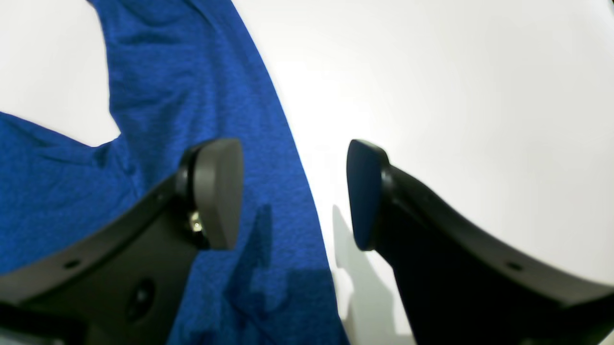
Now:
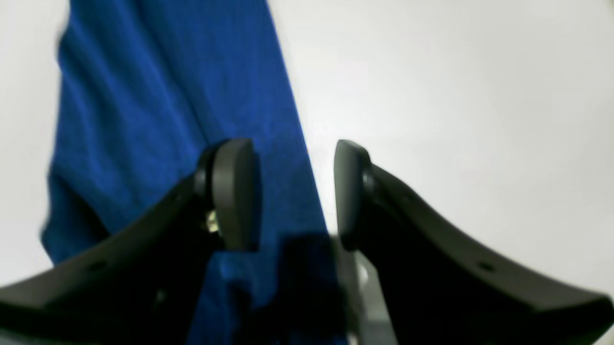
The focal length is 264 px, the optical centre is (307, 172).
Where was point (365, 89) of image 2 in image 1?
[295, 101]
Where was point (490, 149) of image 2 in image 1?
[364, 133]
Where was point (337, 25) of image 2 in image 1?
[278, 64]
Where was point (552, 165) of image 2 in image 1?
[398, 140]
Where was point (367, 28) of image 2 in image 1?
[296, 66]
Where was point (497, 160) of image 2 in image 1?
[368, 139]
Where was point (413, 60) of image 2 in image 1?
[322, 84]
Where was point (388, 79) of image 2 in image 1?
[308, 95]
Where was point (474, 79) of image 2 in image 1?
[356, 94]
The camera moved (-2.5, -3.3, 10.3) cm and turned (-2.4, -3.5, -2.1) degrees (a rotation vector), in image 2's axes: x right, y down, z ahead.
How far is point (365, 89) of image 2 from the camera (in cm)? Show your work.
Same point in image 1: (295, 101)
Lens distortion: small
Corrected for the turn = (295, 101) rotated by (2.4, 3.5, 2.1) degrees = (314, 89)
Shift in x = 314 − 365 = -51 px
Pixels from centre = 314 − 307 = 7 px
Depth = (focal length × move right − pixels from centre × move ahead) ÷ shift = (264 × (-2.5) − 7 × 10.3) ÷ (-51) = (-660 − 72.1) ÷ (-51) = -732.1 ÷ (-51) = 14.4 cm
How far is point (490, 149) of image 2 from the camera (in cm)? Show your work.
Same point in image 1: (364, 133)
Lens distortion: small
Corrected for the turn = (364, 133) rotated by (2.4, 3.5, 2.1) degrees = (383, 123)
Shift in x = 383 − 490 = -107 px
Pixels from centre = 383 − 307 = 76 px
Depth = (focal length × move right − pixels from centre × move ahead) ÷ shift = (264 × (-2.5) − 76 × 10.3) ÷ (-107) = (-660 − 782.8) ÷ (-107) = -1442.8 ÷ (-107) = 13.5 cm
